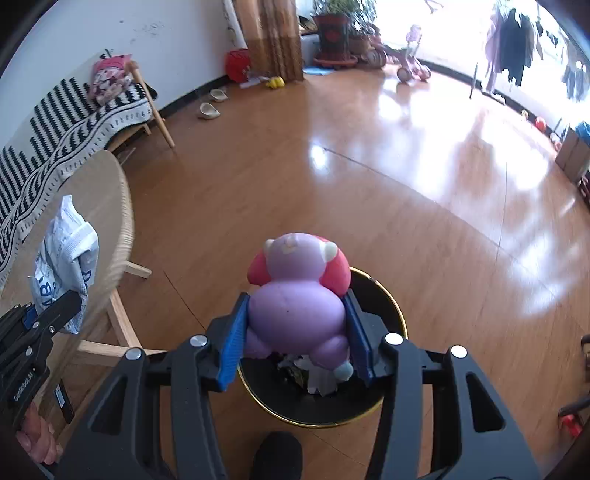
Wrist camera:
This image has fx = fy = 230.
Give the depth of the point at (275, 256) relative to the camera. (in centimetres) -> About 11.7 centimetres.
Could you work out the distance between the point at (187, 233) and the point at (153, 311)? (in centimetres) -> 30.8 centimetres or so.
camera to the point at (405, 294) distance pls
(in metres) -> Estimated at 0.549 metres.
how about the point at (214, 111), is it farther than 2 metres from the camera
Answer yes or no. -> No.
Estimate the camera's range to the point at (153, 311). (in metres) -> 0.606 metres.
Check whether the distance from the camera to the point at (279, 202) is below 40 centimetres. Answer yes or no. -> No.
